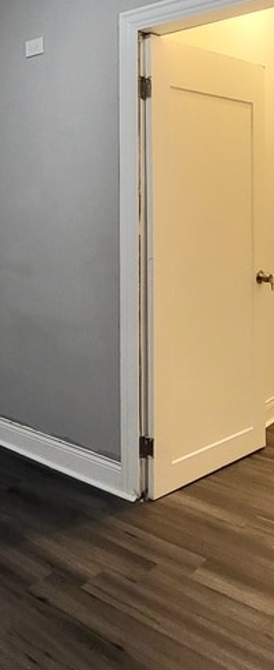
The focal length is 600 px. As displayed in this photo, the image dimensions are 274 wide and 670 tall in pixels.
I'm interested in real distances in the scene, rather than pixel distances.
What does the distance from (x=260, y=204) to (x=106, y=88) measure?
108cm

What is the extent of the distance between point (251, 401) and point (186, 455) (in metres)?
0.56

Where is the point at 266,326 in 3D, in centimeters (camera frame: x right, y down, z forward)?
(76, -8, 371)

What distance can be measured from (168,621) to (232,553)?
0.47 meters

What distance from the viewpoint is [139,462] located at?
283 cm

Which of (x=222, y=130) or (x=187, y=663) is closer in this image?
(x=187, y=663)

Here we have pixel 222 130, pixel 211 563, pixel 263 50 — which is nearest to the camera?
pixel 211 563

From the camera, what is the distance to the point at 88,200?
276 cm

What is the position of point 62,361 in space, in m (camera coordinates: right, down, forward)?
(-0.38, 0.12, 3.04)

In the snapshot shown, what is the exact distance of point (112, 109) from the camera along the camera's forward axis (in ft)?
8.45

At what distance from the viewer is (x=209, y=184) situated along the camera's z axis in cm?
283

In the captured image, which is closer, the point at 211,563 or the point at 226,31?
the point at 211,563

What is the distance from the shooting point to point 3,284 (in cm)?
325

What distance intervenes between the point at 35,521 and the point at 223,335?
1.23 meters

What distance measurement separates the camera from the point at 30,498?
2.84 metres

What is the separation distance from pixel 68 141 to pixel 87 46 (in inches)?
17.9

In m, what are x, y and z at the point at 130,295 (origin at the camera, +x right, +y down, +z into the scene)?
(-0.03, -0.19, 2.66)

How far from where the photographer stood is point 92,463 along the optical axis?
118 inches

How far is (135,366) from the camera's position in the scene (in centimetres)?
271

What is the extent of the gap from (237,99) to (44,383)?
1739 mm

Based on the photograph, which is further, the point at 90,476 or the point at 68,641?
the point at 90,476

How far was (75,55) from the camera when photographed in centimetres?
266

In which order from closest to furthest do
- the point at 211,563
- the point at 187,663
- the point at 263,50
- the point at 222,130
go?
the point at 187,663 < the point at 211,563 < the point at 222,130 < the point at 263,50
